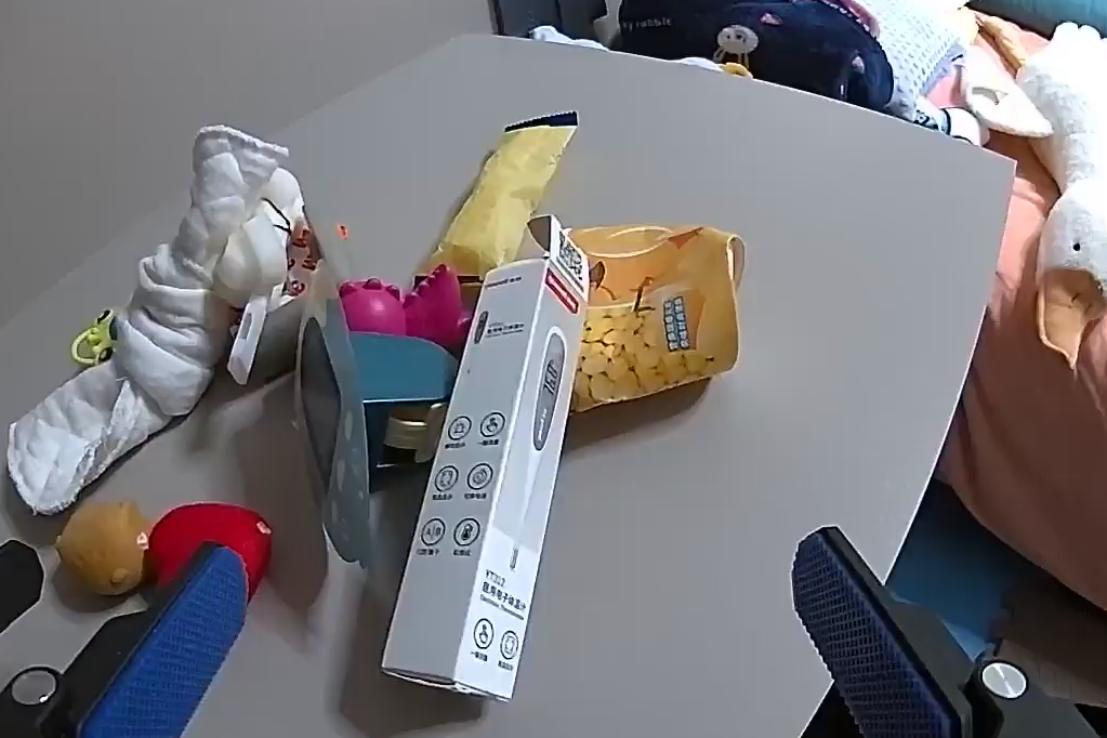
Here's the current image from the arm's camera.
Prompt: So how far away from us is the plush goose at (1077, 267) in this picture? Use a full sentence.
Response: The plush goose at (1077, 267) is at a depth of 54 centimetres.

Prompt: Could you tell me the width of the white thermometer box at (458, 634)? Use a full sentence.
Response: Side to side, the width of the white thermometer box at (458, 634) is about 4 centimetres.

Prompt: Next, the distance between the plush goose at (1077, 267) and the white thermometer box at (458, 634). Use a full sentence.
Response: The plush goose at (1077, 267) and the white thermometer box at (458, 634) are 77 centimetres apart.

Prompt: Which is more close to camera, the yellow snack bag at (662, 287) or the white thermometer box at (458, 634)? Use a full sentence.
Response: Looking at the yellow snack bag at (662, 287) and the white thermometer box at (458, 634), the camera sits closer to the white thermometer box.

